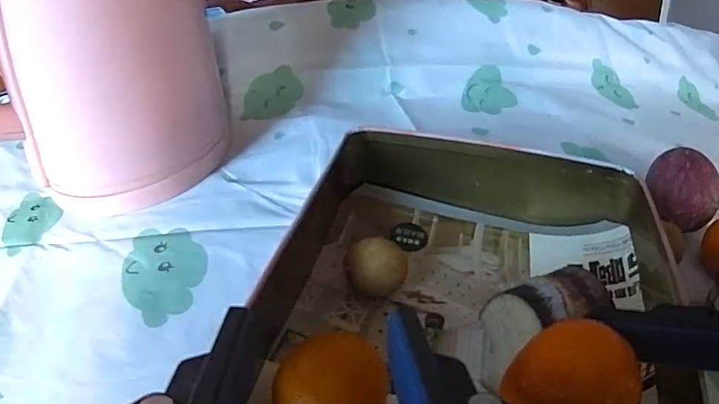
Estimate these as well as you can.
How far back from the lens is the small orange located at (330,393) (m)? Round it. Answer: 0.12
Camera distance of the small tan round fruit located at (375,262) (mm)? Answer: 182
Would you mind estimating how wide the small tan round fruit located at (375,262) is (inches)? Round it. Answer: 1
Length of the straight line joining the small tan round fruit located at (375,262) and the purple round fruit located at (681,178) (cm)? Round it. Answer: 18
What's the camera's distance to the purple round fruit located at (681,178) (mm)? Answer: 192
